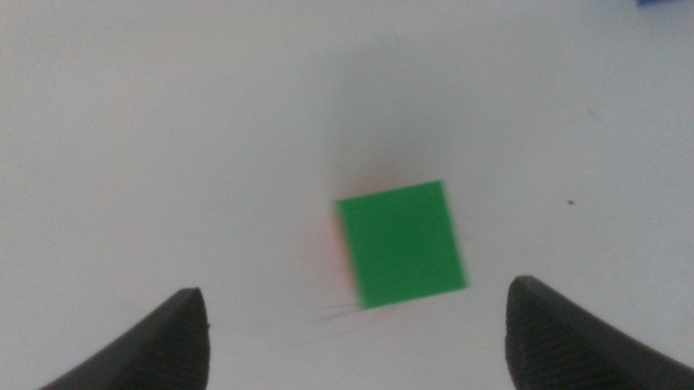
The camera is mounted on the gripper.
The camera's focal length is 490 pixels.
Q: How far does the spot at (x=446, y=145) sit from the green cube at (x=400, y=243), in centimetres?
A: about 14.1 cm
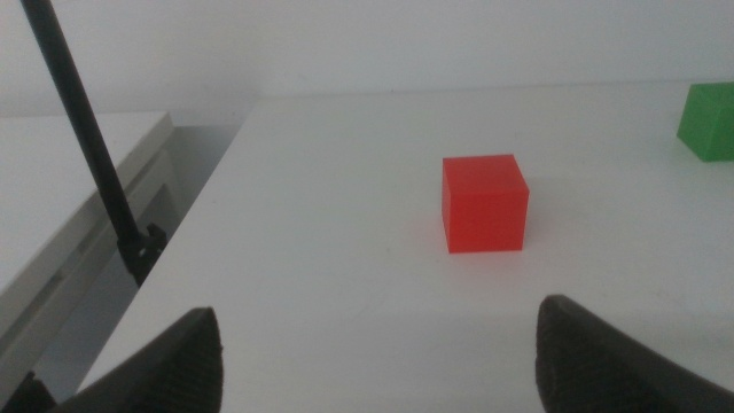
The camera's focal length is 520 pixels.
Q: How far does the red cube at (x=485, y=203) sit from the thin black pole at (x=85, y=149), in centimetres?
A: about 32.8 cm
